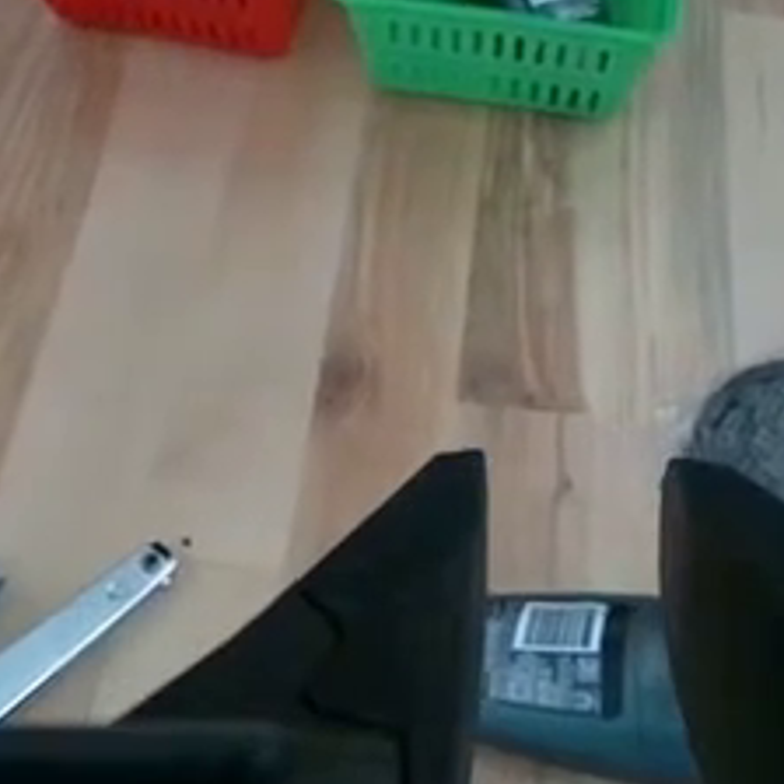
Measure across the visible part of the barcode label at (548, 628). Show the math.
Physical span ≈ 2.2 cm
Opposite edges: (516, 628), (603, 628)
Span in the image = 603 - 516 = 87 px
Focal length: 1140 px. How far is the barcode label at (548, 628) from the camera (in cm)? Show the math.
Depth = focal length · physical span / span in the image = 1140 · 2.2 / 87 = 28.8 cm
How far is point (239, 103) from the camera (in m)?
0.411
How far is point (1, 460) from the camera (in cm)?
33.4
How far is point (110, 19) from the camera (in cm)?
41.5
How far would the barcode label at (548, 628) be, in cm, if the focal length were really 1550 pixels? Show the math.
Depth = focal length · physical span / span in the image = 1550 · 2.2 / 87 = 39.2 cm
